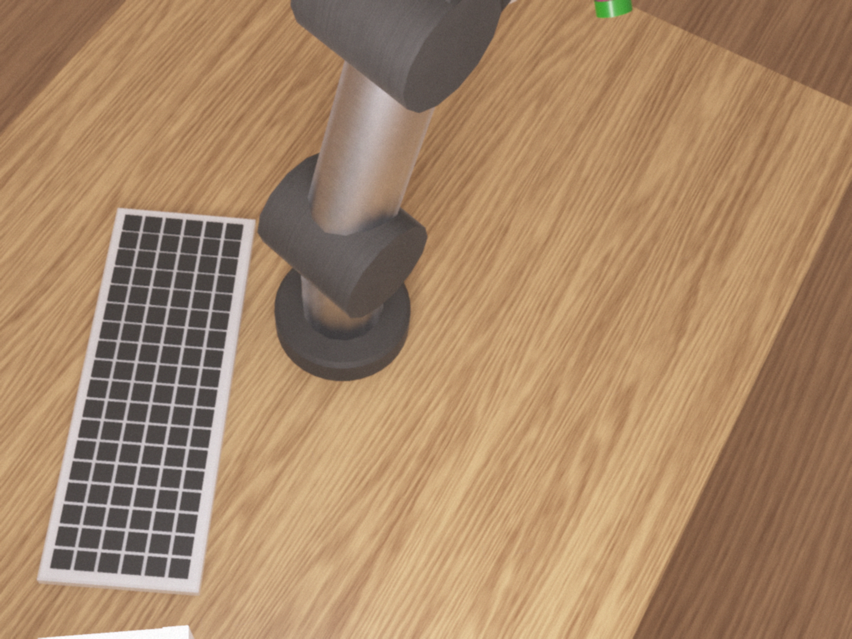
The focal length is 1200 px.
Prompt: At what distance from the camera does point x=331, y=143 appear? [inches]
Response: around 34.6 in

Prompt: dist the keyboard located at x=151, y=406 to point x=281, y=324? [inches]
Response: around 5.2 in

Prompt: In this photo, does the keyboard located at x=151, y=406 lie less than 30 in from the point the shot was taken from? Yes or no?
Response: no

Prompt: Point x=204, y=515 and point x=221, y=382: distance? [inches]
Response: around 4.8 in

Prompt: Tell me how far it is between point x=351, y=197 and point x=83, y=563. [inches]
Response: around 14.6 in

